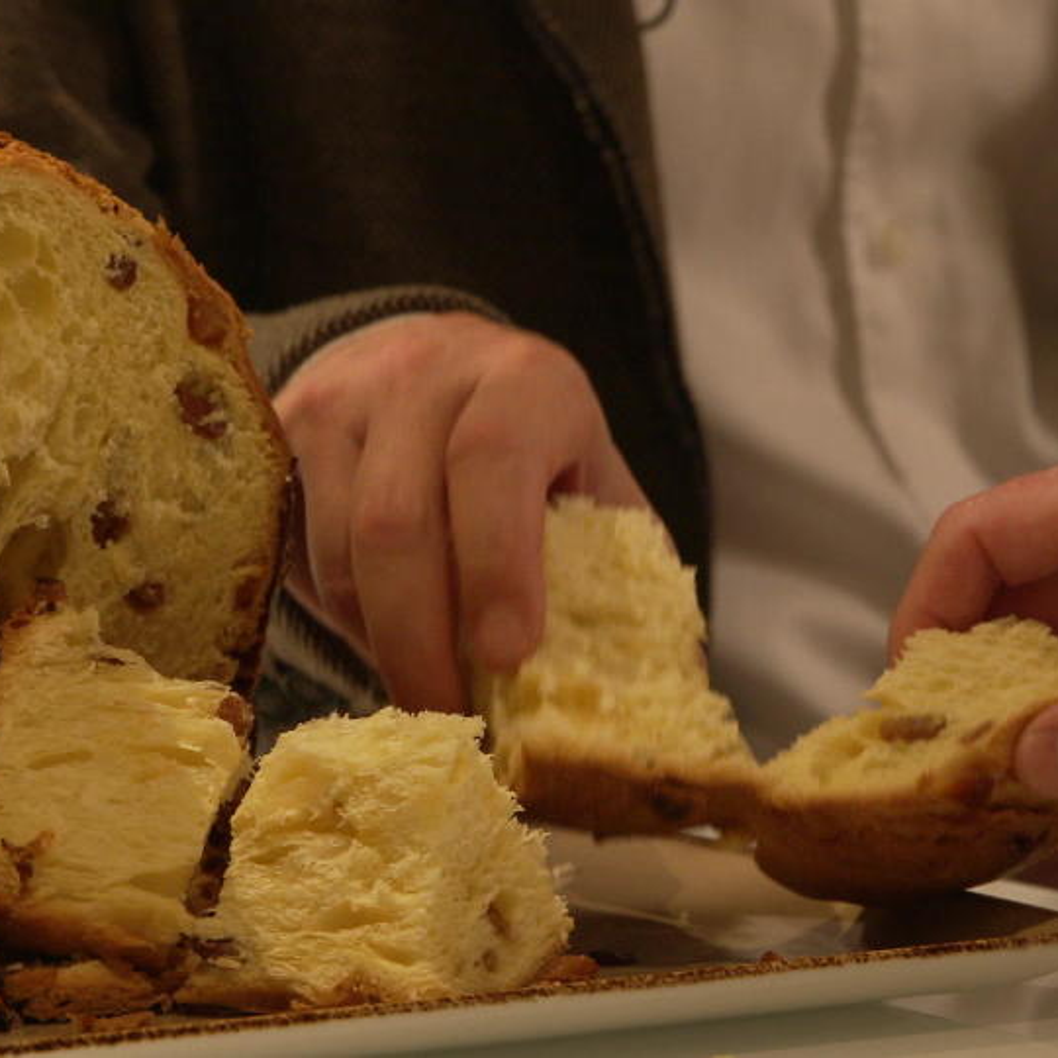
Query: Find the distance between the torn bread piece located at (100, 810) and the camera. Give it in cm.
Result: 61.6 centimetres
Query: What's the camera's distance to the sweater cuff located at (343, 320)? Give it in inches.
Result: 33.1 inches
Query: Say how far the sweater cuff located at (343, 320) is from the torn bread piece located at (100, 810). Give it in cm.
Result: 25.3 centimetres
